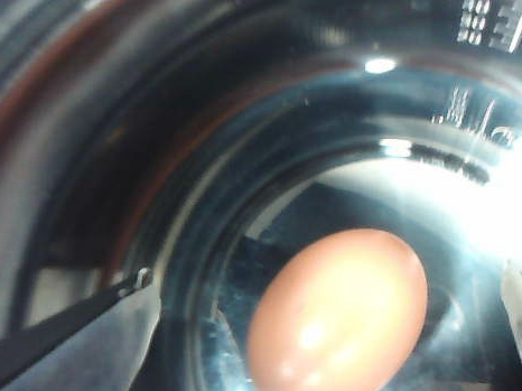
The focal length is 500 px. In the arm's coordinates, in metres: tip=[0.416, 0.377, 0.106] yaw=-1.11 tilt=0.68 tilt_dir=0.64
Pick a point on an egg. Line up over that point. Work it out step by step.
Egg: pixel (337, 323)
Where the gripper would land: (334, 284)
Gap right in the image ≈ 0.002 m
Gap up in the image ≈ -0.010 m
Image right, in the arm's axes = (cos(yaw), sin(yaw)) = (cos(-1.11), sin(-1.11)) = (0.445, -0.896)
Image up, in the arm's axes = (-sin(yaw), cos(yaw)) = (0.896, 0.445)
Move = gap right × image right + gap up × image up = 0.002 × (0.445, -0.896) + (-0.010) × (0.896, 0.445) = (-0.008, -0.006) m
Target = tip + move = (0.416, 0.377) + (-0.008, -0.006) = (0.408, 0.371) m
Distance to move = √((-0.008)² + (-0.006)²) = 0.010 m
Lined up already (within 0.02 m)? 0.010 < 0.02, so yes
